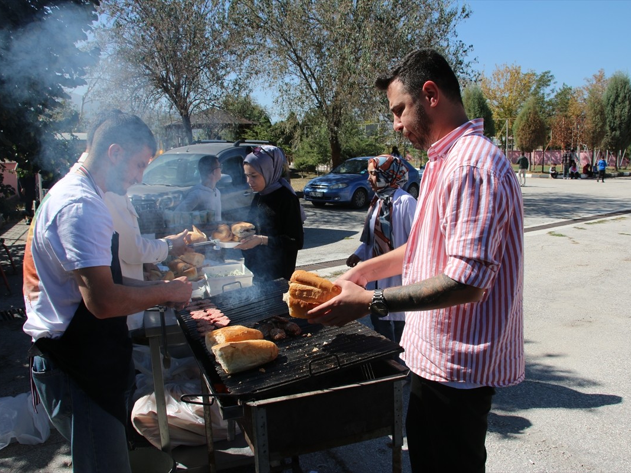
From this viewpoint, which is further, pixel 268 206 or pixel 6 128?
pixel 6 128

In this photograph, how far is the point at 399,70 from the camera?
1926 mm

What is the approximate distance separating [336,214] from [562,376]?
1138cm

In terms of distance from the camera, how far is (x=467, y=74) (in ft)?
64.9

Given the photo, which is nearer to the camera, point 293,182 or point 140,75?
point 140,75

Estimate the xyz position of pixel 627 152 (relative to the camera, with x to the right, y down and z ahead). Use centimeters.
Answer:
(3314, -888, 5016)

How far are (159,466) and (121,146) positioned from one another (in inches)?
82.1

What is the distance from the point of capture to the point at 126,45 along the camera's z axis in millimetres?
15260

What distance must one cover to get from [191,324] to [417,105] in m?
1.86

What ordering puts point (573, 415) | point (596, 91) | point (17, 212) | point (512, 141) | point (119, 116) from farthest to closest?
point (512, 141), point (596, 91), point (17, 212), point (573, 415), point (119, 116)

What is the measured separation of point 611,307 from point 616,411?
10.4 feet

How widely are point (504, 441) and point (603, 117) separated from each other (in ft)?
151

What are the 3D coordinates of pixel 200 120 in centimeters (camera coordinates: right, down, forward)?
(-450, -454, 1870)

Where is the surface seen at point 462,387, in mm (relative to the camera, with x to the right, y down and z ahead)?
(574, 591, 1854)

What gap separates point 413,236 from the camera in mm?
1991

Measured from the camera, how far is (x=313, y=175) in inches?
1204

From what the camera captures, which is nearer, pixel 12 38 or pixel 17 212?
pixel 12 38

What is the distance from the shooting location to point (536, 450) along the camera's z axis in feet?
11.1

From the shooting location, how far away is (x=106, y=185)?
2240 mm

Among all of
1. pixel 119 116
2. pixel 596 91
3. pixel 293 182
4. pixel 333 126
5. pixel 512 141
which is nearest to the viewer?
pixel 119 116

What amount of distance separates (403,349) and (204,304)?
1.60 meters

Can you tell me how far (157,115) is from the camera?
17446 millimetres

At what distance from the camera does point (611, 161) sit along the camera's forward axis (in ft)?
160
